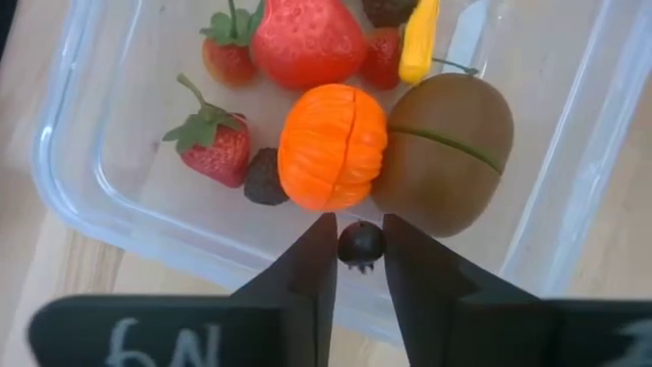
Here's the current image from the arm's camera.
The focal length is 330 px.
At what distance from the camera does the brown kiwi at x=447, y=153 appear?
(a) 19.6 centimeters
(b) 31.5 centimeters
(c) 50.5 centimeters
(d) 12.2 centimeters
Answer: (d)
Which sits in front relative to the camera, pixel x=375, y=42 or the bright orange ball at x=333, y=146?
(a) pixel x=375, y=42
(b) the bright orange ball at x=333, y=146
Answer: (b)
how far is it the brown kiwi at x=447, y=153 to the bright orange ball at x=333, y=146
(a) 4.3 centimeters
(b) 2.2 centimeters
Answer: (a)
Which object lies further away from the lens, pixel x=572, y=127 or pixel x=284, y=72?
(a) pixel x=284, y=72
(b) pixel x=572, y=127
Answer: (b)
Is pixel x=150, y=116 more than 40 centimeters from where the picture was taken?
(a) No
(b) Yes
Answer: (a)
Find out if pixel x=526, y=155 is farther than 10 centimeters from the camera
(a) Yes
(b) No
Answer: (a)
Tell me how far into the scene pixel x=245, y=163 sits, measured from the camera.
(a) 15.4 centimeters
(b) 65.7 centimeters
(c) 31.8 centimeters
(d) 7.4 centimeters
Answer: (a)
